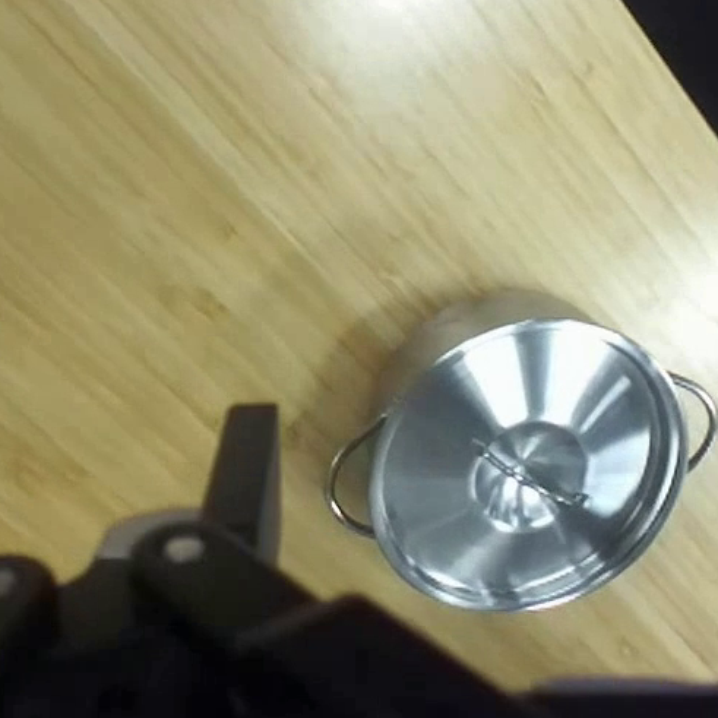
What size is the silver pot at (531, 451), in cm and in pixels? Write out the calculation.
Real span ≈ 11.8 cm
Opposite edges: (432, 595), (598, 326)
Span in pixels = sqrt((598 - 432)^2 + (595 - 326)^2) = 316 px
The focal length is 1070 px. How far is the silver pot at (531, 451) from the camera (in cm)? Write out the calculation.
Distance from the camera = focal length * real span / span in pixels = 1070 * 11.8 / 316 = 40.0 cm
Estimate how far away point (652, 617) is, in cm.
50.5
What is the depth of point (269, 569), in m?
0.112
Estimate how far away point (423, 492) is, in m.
0.389
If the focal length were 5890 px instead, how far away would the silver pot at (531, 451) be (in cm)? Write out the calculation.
Distance from the camera = focal length * real span / span in pixels = 5890 * 11.8 / 316 = 219.9 cm
